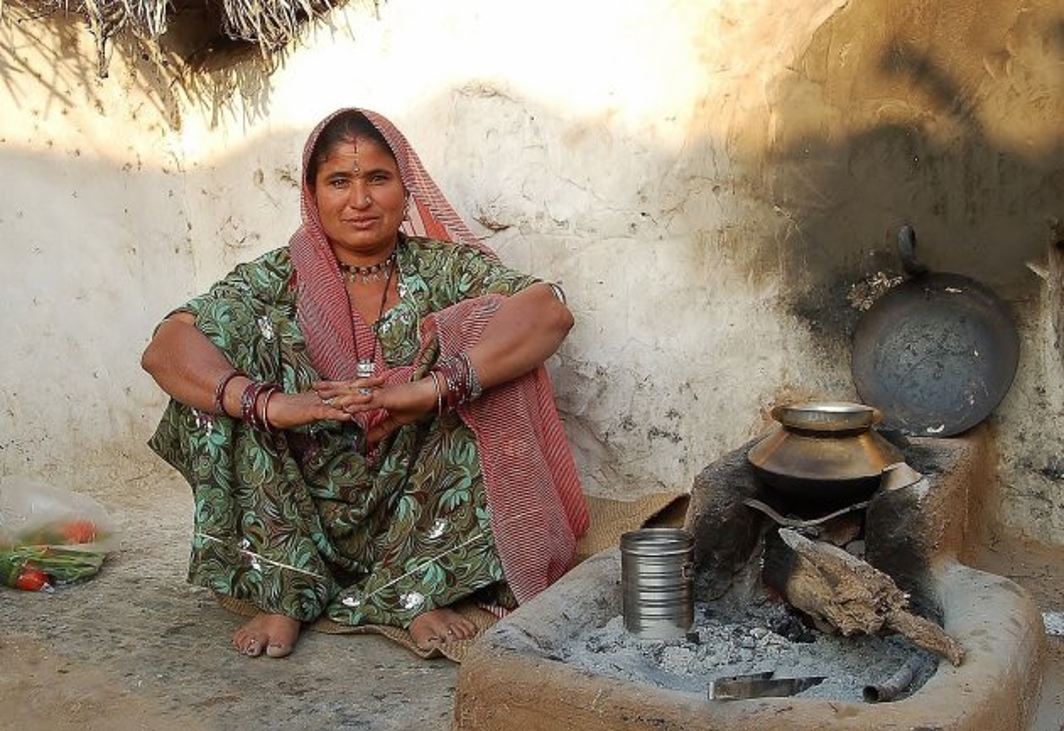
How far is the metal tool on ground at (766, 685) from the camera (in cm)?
176.3
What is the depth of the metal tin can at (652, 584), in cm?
219.5
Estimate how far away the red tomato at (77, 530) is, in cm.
350.6
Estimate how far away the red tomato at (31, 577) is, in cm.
323.4
